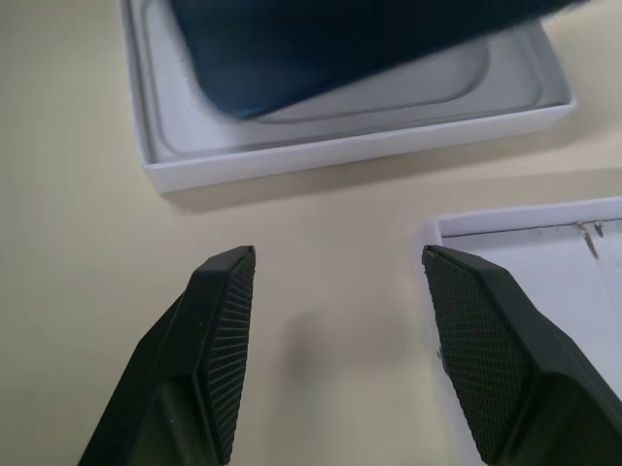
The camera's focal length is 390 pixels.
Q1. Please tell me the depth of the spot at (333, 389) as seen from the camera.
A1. 11.5 cm.

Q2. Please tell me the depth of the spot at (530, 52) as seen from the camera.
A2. 15.5 cm.

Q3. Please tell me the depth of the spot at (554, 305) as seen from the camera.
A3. 13.1 cm.

